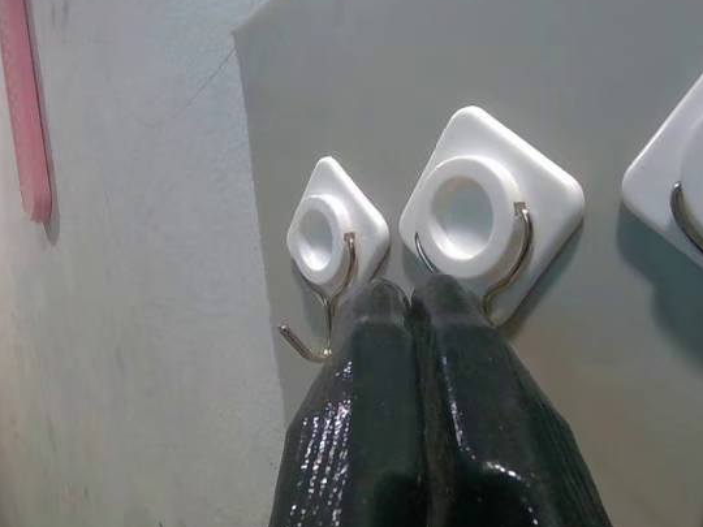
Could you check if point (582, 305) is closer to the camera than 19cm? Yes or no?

Yes

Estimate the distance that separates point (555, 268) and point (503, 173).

2.4cm

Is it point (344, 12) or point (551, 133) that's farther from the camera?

Point (344, 12)

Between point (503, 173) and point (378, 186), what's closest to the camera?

Point (503, 173)

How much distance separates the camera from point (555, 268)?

11.5cm

